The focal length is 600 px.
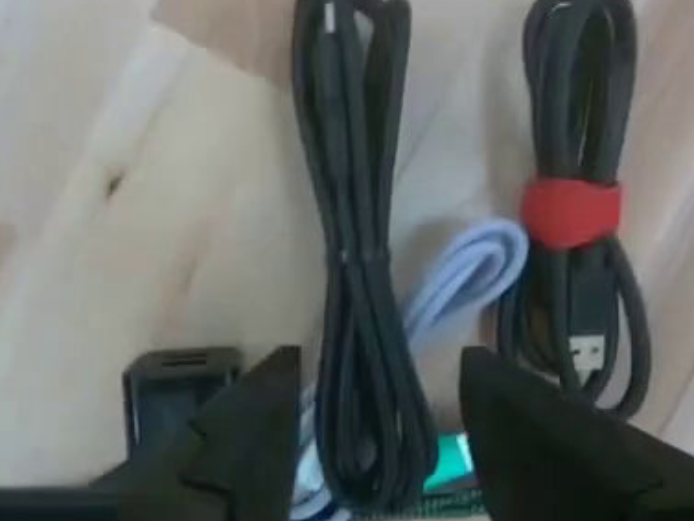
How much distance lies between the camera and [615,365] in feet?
0.667

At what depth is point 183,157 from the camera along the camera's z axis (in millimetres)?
181

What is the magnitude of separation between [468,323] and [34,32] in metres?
0.160

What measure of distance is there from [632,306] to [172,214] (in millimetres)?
143

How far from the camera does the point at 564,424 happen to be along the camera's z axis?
7.5 centimetres

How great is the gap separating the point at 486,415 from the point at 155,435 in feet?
0.323

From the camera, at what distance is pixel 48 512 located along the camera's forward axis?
1.38 inches

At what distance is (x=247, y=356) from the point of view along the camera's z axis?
0.188 m

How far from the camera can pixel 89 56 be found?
6.90 inches

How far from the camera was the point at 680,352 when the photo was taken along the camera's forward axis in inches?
8.14

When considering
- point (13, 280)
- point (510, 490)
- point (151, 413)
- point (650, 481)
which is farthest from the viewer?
point (13, 280)

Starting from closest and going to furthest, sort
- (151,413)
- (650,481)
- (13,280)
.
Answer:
1. (650,481)
2. (151,413)
3. (13,280)

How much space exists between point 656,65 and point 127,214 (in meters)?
0.175

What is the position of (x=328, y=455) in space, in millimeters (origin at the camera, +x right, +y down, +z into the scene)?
(-5, 53, 161)

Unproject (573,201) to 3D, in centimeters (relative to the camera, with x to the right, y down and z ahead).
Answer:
(6.3, -1.6, 17.0)

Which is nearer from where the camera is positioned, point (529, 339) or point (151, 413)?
point (151, 413)

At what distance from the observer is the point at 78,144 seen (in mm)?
177

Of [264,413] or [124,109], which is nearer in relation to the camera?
[264,413]

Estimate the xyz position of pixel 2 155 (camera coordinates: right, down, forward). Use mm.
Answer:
(-103, -31, 174)

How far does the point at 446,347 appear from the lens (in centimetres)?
19.6

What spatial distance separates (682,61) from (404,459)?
6.14 inches

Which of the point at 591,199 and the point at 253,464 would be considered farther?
the point at 591,199

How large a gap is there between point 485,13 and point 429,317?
97 millimetres
